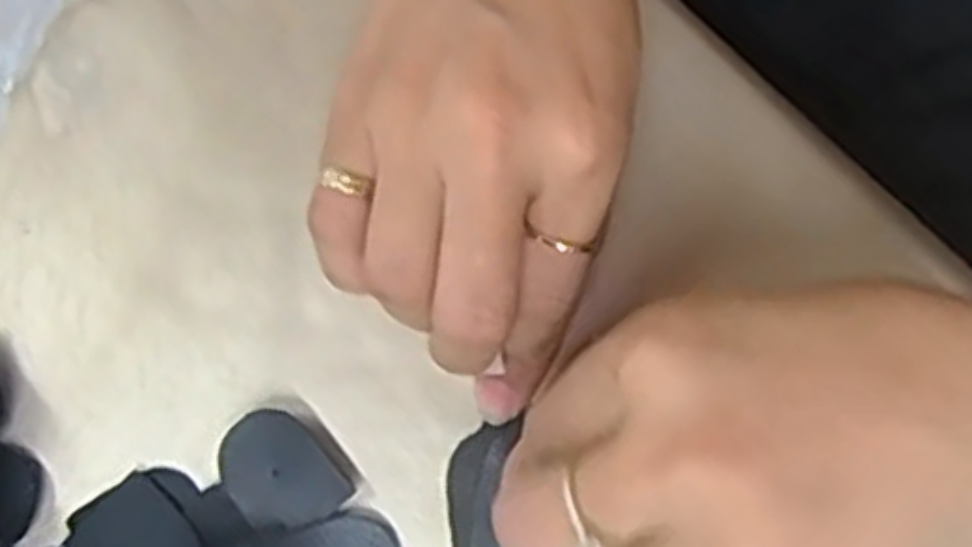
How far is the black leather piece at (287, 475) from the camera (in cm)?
29.0
